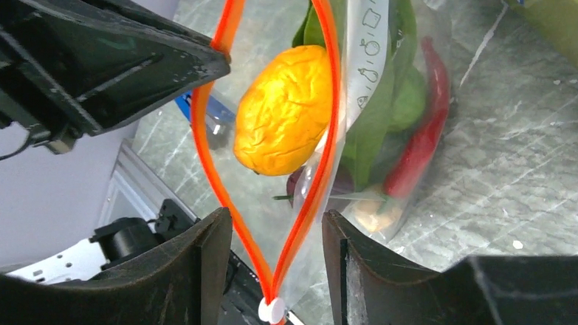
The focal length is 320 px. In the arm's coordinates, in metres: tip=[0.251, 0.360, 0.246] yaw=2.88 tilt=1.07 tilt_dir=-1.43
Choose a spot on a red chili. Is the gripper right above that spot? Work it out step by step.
Red chili: at (403, 177)
Going straight down, the gripper lands at: (310, 213)
Gap right in the image ≈ 0.006 m
Gap up in the image ≈ 0.027 m
Image right, in the arm's axes = (cos(yaw), sin(yaw)) = (cos(2.88), sin(2.88)) = (-0.966, 0.259)
Image up, in the arm's axes = (-sin(yaw), cos(yaw)) = (-0.259, -0.966)
Move = gap right * image right + gap up * image up = 0.006 * (-0.966, 0.259) + 0.027 * (-0.259, -0.966) = (-0.013, -0.025) m
Target = tip + move = (0.251, 0.360) + (-0.013, -0.025) = (0.238, 0.335) m
Length of the move = sqrt((-0.013)^2 + (-0.025)^2) = 0.028 m
Lined up (within 0.02 m)? 0.028 >= 0.02, so no
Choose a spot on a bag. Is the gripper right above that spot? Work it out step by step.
Bag: at (318, 129)
Going straight down, the gripper lands at: (310, 213)
Gap right in the image ≈ -0.004 m
Gap up in the image ≈ 0.049 m
Image right, in the arm's axes = (cos(yaw), sin(yaw)) = (cos(2.88), sin(2.88)) = (-0.966, 0.259)
Image up, in the arm's axes = (-sin(yaw), cos(yaw)) = (-0.259, -0.966)
Move = gap right * image right + gap up * image up = -0.004 * (-0.966, 0.259) + 0.049 * (-0.259, -0.966) = (-0.009, -0.048) m
Target = tip + move = (0.251, 0.360) + (-0.009, -0.048) = (0.242, 0.312) m
Length of the move = sqrt((-0.009)^2 + (-0.048)^2) = 0.049 m
Lined up (within 0.02 m)? 0.049 >= 0.02, so no
